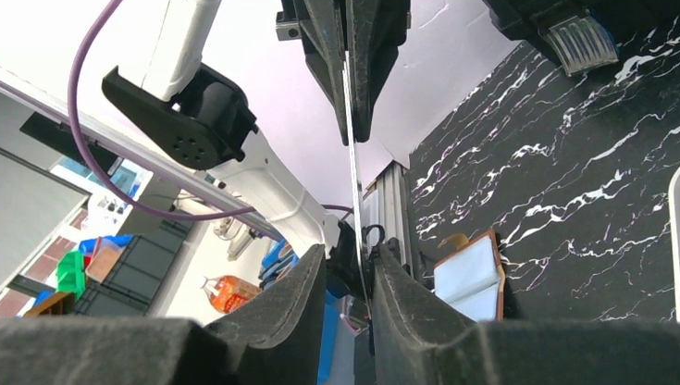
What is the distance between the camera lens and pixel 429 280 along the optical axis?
552mm

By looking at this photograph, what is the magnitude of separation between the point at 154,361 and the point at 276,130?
2.677ft

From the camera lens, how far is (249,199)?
1.602ft

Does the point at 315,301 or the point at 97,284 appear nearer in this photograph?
the point at 315,301

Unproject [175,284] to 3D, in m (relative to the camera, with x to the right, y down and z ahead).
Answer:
(-1.028, 0.576, 2.519)

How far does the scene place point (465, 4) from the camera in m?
0.66

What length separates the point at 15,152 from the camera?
294.1cm

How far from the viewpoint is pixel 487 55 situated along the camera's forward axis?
27.72 inches

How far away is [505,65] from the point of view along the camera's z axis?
0.69m

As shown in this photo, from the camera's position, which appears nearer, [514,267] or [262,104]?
[514,267]

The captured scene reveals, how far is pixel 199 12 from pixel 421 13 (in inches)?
17.86

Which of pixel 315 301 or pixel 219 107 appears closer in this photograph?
pixel 315 301

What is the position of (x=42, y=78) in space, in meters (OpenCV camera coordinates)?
(-0.568, -0.218, 0.779)

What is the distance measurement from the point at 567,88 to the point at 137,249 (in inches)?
102.66

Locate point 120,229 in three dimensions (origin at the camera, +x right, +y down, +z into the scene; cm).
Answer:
(-58.1, 10.0, 107.3)

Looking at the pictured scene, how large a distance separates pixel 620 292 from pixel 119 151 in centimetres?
84.5

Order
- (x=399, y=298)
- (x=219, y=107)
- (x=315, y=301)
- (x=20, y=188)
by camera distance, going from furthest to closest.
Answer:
(x=20, y=188), (x=219, y=107), (x=315, y=301), (x=399, y=298)

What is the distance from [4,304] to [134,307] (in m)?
0.71

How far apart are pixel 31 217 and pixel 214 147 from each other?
118.51 inches

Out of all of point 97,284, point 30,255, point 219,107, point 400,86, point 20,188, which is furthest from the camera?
point 20,188

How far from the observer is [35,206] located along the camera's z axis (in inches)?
108.92

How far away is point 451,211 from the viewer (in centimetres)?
59.3

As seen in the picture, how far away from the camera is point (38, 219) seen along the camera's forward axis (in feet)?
8.92
